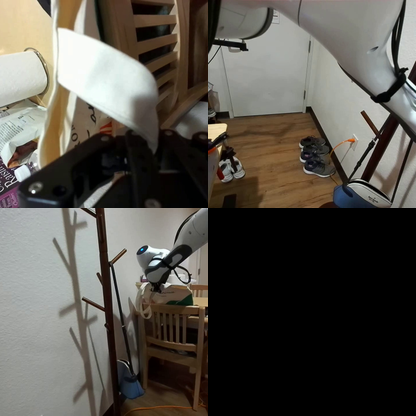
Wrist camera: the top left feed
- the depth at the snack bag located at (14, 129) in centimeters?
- 57.3 centimetres
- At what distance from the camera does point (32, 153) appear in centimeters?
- 49.5 centimetres
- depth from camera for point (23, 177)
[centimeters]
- 46.1 centimetres
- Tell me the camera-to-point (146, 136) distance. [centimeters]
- 12.5 centimetres
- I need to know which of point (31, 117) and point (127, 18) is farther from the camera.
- point (31, 117)
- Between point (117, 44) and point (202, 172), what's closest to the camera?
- point (202, 172)
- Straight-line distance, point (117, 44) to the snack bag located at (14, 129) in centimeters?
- 40.7 centimetres
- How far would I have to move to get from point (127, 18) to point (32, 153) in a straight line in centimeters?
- 36.2 centimetres
